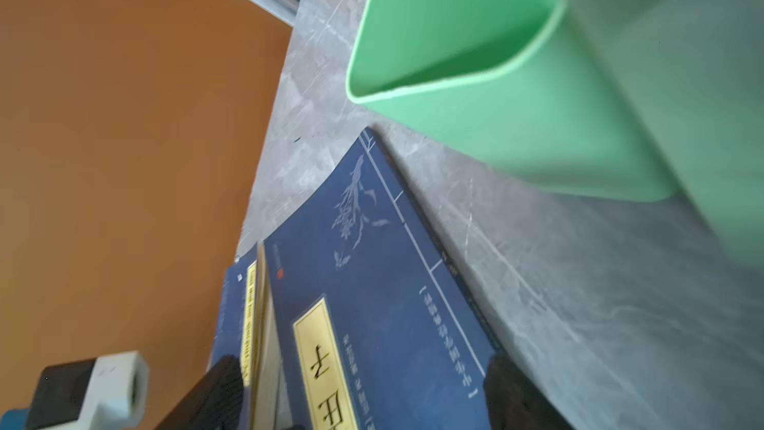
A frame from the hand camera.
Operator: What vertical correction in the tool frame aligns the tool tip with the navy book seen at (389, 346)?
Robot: 0.070 m down
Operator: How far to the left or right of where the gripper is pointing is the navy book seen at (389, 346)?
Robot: 0.016 m right
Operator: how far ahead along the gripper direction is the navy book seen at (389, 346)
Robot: 0.063 m
